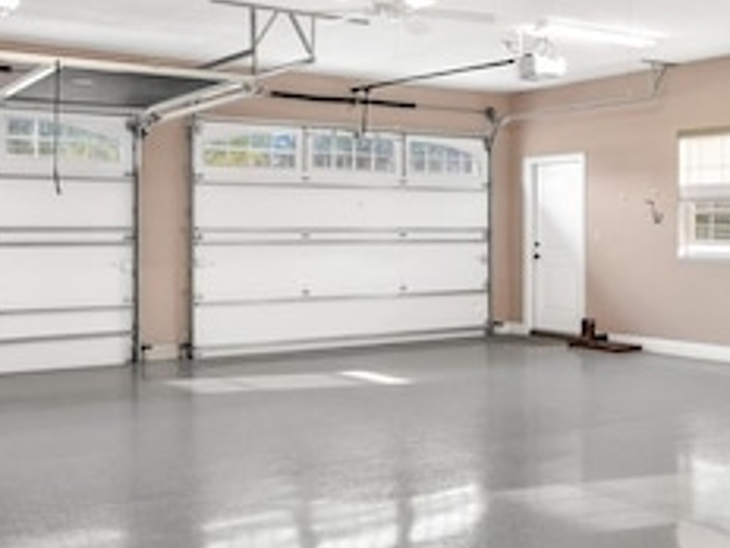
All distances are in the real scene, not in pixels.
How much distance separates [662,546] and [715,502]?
0.72m

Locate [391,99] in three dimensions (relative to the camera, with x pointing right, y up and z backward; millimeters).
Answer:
(327, 1868, -10436)

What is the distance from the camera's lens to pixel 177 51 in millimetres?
8986

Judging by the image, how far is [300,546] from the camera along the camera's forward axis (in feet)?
12.5

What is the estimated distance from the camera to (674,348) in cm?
922

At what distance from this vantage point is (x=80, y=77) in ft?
24.2

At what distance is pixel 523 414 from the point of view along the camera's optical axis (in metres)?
6.40

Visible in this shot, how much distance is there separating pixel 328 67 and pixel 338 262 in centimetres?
200

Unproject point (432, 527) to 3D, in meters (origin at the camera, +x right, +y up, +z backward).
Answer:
(0.29, -1.02, -3.97)

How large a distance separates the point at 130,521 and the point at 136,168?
5550 mm

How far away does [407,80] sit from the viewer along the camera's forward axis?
32.2 ft

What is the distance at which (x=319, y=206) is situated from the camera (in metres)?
10.1

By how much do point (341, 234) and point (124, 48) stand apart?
2.76 m

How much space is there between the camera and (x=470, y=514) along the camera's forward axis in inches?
163

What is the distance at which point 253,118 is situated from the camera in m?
9.69

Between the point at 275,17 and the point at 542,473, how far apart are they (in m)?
4.17

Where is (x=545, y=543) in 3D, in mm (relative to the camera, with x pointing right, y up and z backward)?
(705, -1027, -3717)

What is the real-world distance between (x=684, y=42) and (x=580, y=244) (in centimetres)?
292
